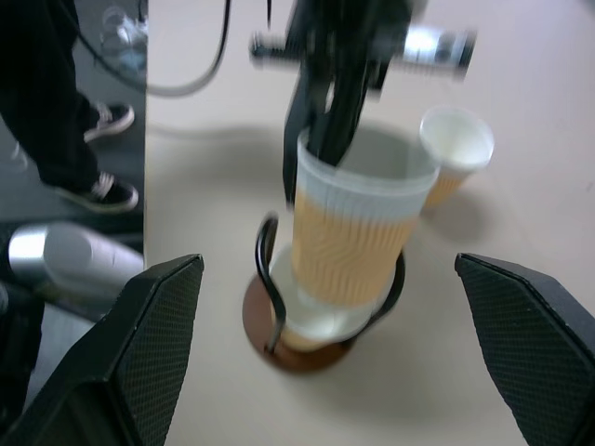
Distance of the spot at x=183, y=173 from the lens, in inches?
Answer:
Around 14.8 inches.
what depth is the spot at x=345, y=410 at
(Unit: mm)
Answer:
Around 286 millimeters.
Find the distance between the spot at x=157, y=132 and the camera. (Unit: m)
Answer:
Around 0.400 meters.
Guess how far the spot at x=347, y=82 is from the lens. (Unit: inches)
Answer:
Around 6.4 inches.
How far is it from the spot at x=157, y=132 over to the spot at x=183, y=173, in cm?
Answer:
Around 6.4 centimeters.
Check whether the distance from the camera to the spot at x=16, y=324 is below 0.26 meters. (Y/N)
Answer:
N.
